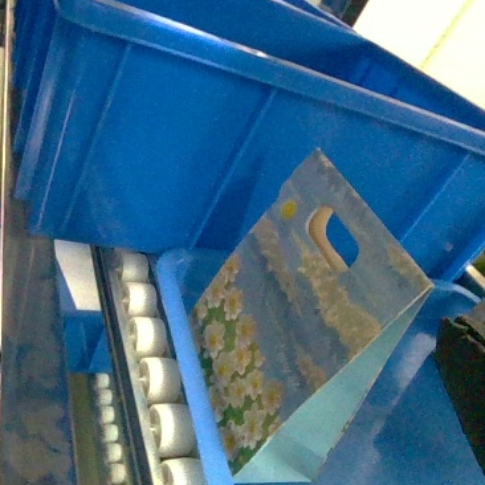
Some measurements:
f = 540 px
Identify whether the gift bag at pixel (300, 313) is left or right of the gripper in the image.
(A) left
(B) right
B
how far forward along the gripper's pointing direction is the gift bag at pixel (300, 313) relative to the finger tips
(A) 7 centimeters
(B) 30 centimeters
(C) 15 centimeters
C
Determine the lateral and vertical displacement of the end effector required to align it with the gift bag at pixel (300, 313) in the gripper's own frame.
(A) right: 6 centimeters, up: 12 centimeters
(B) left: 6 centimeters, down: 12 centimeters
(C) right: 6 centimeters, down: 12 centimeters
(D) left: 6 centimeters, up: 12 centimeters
C
